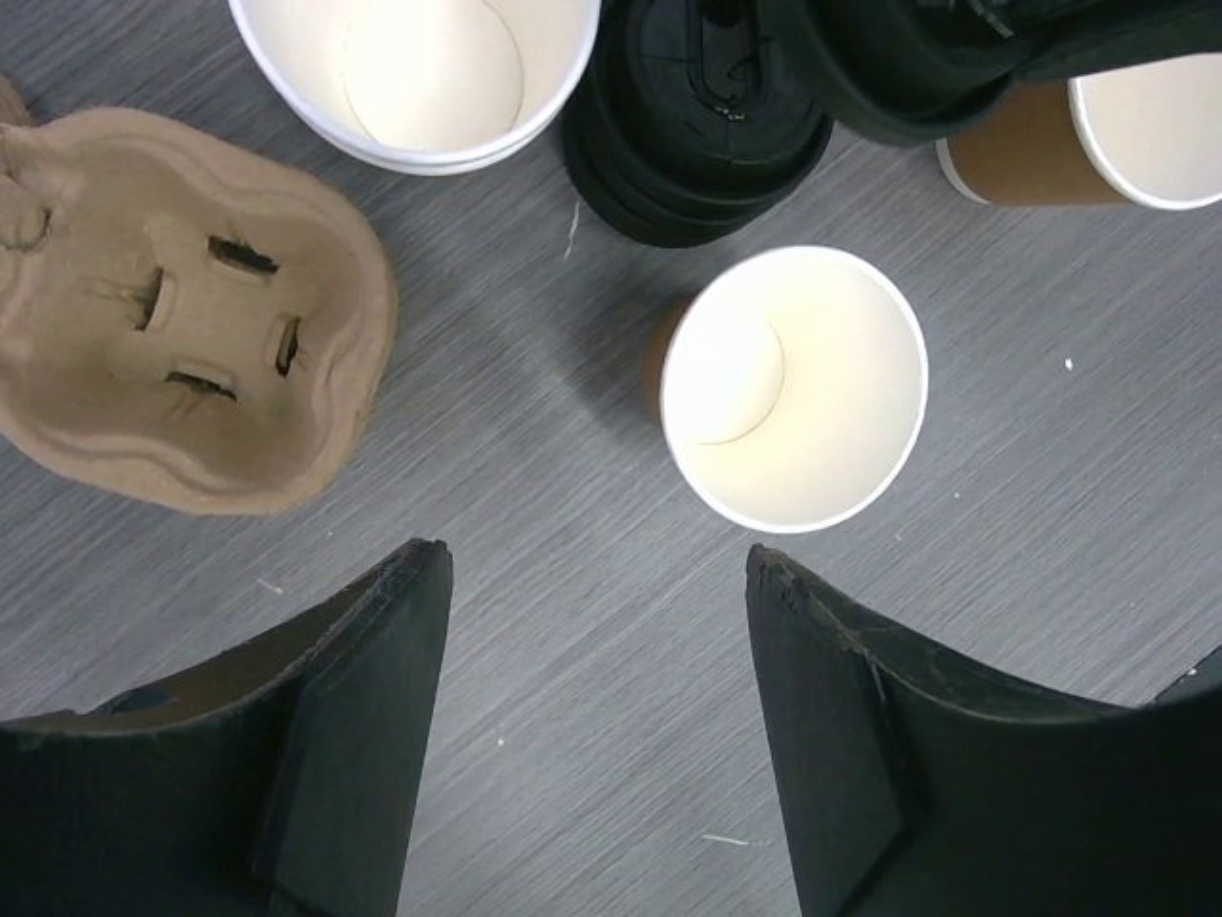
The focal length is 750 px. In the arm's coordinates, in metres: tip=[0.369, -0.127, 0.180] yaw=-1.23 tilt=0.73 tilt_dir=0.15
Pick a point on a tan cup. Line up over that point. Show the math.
Tan cup: at (1121, 134)
Spot straight below the gripper: (532, 444)
Error right in the picture ≈ 0.187 m
Error up in the picture ≈ 0.109 m
Picture right, in the arm's axes = (cos(yaw), sin(yaw)) = (cos(-1.23), sin(-1.23)) = (0.334, -0.942)
Picture up, in the arm's axes = (-sin(yaw), cos(yaw)) = (0.942, 0.334)
Move = error right · picture right + error up · picture up = 0.187 · (0.334, -0.942) + 0.109 · (0.942, 0.334) = (0.165, -0.140) m
New position = tip + move = (0.369, -0.127) + (0.165, -0.140) = (0.534, -0.267) m
Length of the move = √(0.165² + (-0.140)²) = 0.216 m
Lined up to begin with (within 0.02 m)? 0.216 ≥ 0.02, so no
